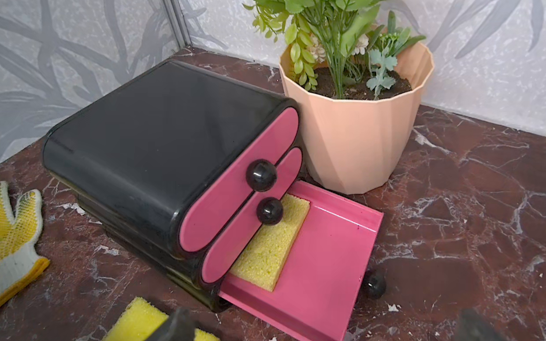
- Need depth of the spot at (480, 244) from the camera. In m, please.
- 0.369 m
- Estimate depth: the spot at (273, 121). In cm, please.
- 31.1 cm
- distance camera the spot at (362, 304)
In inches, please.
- 13.9 in
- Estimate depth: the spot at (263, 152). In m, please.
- 0.315 m
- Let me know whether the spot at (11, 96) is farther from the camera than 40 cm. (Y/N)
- Y
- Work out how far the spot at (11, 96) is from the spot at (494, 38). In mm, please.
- 907 mm
